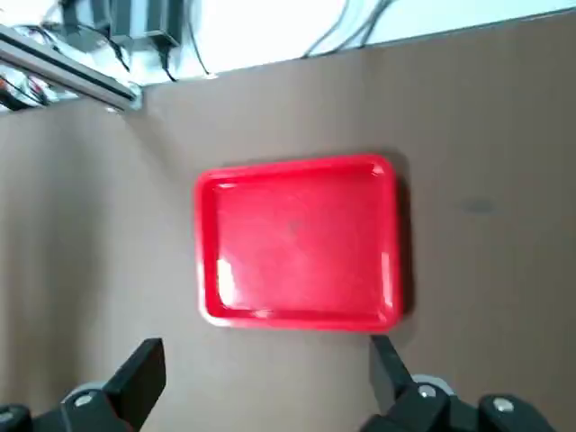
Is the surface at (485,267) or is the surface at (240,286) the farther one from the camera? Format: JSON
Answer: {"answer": "surface at (240,286)"}
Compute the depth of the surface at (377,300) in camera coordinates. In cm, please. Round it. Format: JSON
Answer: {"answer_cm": 54}
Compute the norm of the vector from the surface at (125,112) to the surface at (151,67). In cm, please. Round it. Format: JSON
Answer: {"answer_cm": 10}
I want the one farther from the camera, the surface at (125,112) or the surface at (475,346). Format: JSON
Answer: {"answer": "surface at (125,112)"}
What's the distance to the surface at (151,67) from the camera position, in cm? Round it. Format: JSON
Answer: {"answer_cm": 67}
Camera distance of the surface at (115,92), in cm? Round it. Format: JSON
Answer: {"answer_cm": 64}
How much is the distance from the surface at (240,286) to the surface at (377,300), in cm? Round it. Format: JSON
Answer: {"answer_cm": 23}
